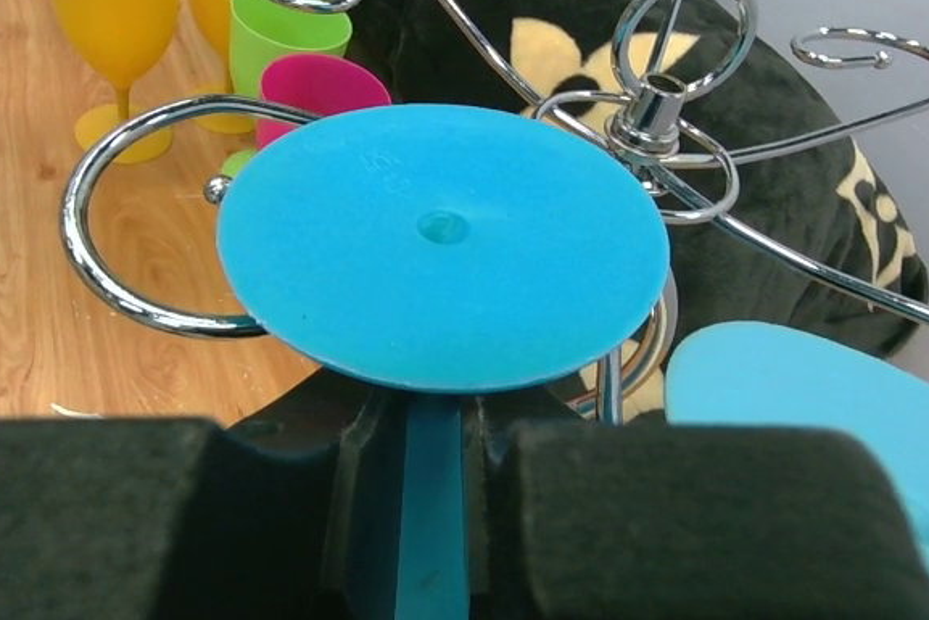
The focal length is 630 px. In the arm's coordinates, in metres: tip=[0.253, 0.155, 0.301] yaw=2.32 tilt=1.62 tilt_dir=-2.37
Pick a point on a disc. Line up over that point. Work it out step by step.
Disc: at (427, 247)
Going straight down, the gripper lands at: (436, 313)
Offset right in the picture ≈ -0.016 m
Offset up in the picture ≈ -0.020 m (as if seen from straight overhead; perspective puts the point's pixel above the landing spot)
Picture right, in the arm's axes = (cos(yaw), sin(yaw)) = (cos(2.32), sin(2.32)) = (-0.681, 0.732)
Picture up, in the arm's axes = (-sin(yaw), cos(yaw)) = (-0.732, -0.681)
Move = offset right * picture right + offset up * picture up = -0.016 * (-0.681, 0.732) + (-0.020) * (-0.732, -0.681) = (0.026, 0.002) m
Goal = tip + move = (0.253, 0.155) + (0.026, 0.002) = (0.279, 0.157) m
Distance to move = sqrt(0.026^2 + 0.002^2) = 0.026 m
Already lined up (within 0.02 m)? 0.026 >= 0.02, so no
